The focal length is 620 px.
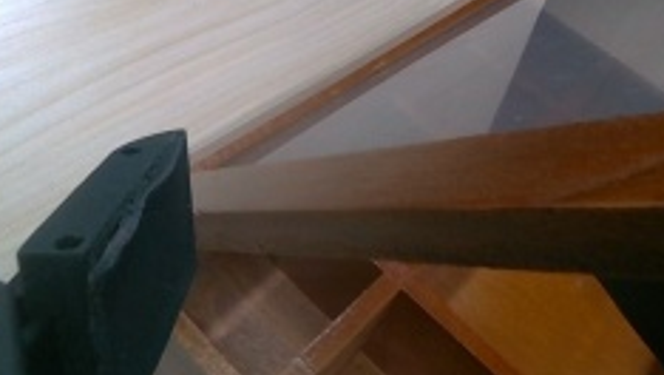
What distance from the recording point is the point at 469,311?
26.2cm

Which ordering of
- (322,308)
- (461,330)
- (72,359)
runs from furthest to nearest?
1. (322,308)
2. (461,330)
3. (72,359)

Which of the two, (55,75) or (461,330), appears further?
(55,75)

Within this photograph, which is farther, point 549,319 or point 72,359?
point 549,319

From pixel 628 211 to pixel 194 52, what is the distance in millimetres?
283

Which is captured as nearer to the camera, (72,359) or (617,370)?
(72,359)

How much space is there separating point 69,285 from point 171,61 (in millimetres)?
258

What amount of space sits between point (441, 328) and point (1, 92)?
0.213 metres

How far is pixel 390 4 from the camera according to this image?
388 millimetres

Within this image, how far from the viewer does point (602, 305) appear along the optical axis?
0.927 feet

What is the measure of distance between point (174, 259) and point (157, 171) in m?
0.013

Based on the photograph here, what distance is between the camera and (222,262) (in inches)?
9.62

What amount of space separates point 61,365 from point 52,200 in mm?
194

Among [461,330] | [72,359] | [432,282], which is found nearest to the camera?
[72,359]

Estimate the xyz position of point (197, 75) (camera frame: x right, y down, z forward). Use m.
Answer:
(-0.068, -0.057, 0.306)

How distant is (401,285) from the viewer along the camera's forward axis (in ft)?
0.653

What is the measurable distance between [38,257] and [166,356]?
13.4 cm

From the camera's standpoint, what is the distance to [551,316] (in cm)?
27.1

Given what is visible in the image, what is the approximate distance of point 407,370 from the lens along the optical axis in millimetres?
222

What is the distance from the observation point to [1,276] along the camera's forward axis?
22.2 centimetres

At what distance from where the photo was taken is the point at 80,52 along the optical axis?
0.296m

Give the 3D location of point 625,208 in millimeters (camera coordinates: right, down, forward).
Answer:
(29, 2, 62)

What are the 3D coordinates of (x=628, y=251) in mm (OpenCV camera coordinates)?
(30, 6, 64)
